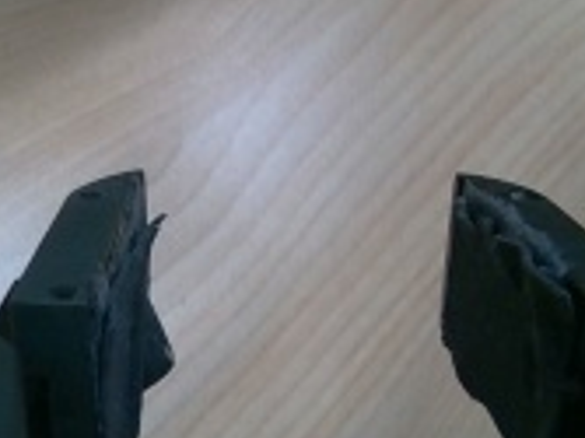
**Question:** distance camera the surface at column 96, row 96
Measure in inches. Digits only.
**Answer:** 7.5

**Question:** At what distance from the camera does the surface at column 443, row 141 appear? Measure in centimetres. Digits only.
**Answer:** 22.5

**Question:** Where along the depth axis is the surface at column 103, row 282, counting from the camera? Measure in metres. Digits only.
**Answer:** 0.080

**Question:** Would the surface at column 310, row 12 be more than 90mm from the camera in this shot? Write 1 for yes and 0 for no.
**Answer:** 1

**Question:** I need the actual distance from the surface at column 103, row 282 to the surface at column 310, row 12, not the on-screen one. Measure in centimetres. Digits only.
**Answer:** 16.5

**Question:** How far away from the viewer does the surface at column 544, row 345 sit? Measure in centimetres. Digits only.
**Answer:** 8.2

